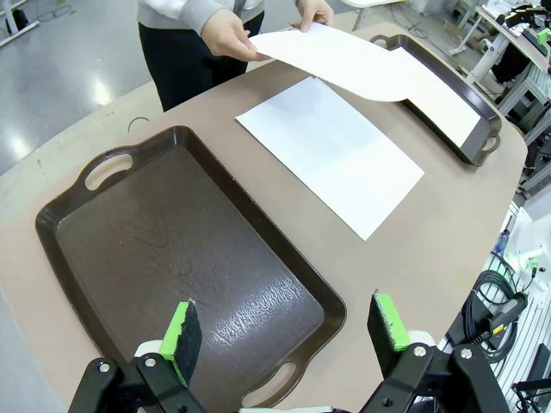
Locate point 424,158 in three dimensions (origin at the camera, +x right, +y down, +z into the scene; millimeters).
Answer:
(305, -102, 573)

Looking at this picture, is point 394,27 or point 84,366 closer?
point 84,366

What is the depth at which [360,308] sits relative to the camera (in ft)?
1.381

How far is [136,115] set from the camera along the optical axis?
5.184ft

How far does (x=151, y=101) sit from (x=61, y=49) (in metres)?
1.071

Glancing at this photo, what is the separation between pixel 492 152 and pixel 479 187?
4.08 inches

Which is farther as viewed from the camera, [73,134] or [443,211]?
[73,134]

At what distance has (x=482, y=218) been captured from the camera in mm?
540

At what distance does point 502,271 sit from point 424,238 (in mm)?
406

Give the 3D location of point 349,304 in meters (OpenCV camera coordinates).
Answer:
(0.109, 0.136, 0.421)

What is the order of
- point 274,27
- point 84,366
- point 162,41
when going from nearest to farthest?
point 84,366, point 162,41, point 274,27

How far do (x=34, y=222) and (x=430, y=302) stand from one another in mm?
641

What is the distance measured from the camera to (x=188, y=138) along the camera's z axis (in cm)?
46.7

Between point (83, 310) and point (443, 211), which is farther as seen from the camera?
point (443, 211)

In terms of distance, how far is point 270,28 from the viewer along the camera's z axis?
6.856ft

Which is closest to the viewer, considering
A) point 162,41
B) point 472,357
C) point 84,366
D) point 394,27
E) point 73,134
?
point 472,357

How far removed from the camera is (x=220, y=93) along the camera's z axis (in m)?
0.548

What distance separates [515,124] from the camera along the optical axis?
184.1 cm

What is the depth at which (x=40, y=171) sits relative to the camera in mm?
1327

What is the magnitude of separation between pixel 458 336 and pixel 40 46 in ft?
9.783

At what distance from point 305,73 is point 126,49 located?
1.828m

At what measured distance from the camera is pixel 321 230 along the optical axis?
1.519 feet

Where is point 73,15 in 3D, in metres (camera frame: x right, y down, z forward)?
(-1.765, -1.712, 1.937)
